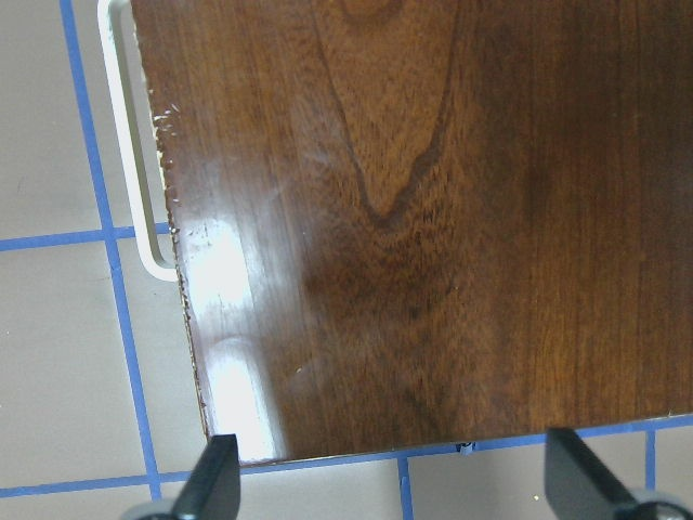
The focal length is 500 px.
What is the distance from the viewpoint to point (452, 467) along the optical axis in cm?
48.9

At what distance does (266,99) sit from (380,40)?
57 mm

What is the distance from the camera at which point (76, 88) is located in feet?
1.402

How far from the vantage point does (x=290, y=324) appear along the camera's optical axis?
245mm

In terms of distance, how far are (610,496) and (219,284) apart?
0.182 meters

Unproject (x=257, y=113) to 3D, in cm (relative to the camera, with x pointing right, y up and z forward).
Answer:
(-4.2, 6.8, 22.8)

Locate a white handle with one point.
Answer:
[125, 163]

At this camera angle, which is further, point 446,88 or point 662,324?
point 662,324

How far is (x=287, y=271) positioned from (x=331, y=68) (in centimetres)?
9.5

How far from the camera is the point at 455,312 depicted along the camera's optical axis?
0.246 metres

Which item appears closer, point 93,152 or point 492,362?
point 492,362

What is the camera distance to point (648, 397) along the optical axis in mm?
255

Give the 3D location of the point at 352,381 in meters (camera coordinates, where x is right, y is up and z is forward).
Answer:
(0.002, -0.060, 0.251)

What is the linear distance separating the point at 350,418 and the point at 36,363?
0.363 meters

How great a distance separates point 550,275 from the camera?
0.799 ft

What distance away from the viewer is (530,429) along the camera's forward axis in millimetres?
257

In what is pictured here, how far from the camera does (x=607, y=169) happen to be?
235 millimetres
